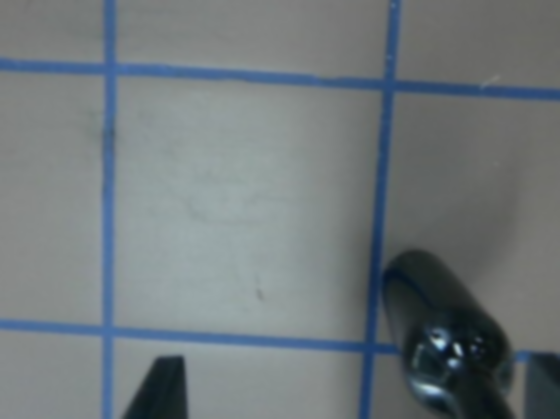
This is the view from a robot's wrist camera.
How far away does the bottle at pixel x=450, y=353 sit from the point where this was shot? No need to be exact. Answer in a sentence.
Relative to the camera, the bottle at pixel x=450, y=353 sits at a depth of 34 centimetres.
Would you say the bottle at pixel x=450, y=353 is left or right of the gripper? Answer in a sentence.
Aligning the TCP with the bottle at pixel x=450, y=353 requires a shift to the right.
